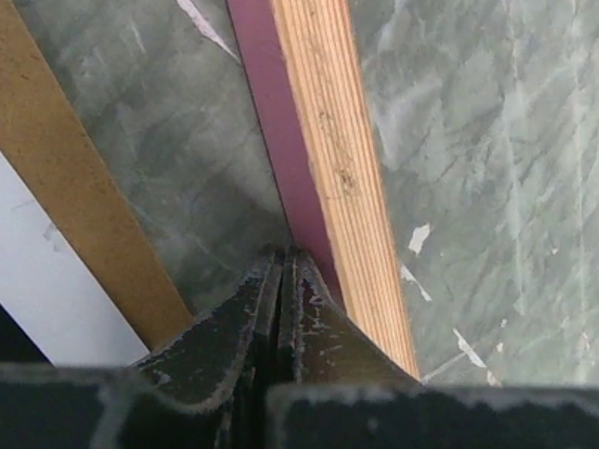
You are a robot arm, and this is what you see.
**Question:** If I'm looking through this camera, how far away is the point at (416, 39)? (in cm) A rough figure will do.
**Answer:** 15 cm

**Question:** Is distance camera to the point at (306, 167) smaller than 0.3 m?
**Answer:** Yes

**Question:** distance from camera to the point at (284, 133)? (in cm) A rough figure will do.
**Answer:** 13 cm

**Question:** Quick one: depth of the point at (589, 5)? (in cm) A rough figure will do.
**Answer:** 18 cm

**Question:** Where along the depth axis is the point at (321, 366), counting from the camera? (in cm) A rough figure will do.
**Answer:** 8 cm

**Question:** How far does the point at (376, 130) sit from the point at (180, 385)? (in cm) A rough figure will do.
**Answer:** 10 cm

